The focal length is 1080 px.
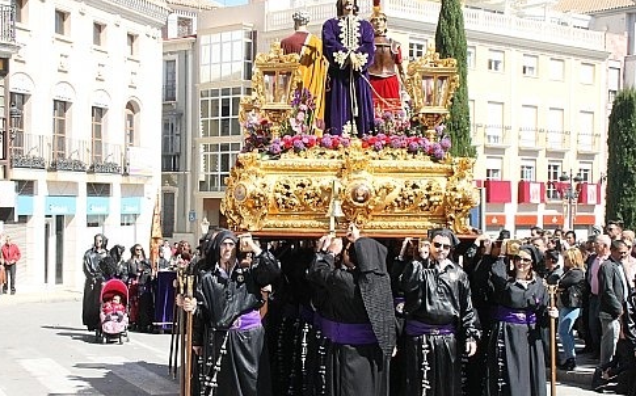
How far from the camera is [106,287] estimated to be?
57.4 feet

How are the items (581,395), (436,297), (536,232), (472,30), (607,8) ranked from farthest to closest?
1. (607,8)
2. (472,30)
3. (536,232)
4. (581,395)
5. (436,297)

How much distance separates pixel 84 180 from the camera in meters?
33.8

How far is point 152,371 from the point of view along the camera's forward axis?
14.2m

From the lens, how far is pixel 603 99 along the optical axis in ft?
173

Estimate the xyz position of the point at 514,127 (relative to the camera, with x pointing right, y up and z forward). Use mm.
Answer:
(8911, 3178, 48783)

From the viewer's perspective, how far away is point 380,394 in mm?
9292

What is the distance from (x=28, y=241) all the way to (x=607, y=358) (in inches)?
859

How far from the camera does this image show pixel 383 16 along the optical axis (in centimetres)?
1168

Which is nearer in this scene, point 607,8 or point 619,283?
point 619,283

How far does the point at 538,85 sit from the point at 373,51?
39.7m

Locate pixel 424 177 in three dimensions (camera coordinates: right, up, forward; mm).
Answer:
(1010, 193, 10239)

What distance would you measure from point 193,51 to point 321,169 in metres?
38.7

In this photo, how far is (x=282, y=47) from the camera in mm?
11388

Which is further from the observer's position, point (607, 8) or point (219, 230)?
point (607, 8)

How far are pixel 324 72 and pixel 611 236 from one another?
535 centimetres

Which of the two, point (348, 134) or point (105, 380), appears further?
point (105, 380)

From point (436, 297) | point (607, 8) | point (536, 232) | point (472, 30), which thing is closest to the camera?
point (436, 297)

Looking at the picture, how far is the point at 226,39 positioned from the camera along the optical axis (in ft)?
152

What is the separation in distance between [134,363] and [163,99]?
35351mm

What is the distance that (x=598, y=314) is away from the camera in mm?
14057

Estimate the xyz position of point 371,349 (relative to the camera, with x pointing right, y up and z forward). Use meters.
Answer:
(0.46, -1.29, 9.15)

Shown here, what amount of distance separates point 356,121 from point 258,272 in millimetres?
2490
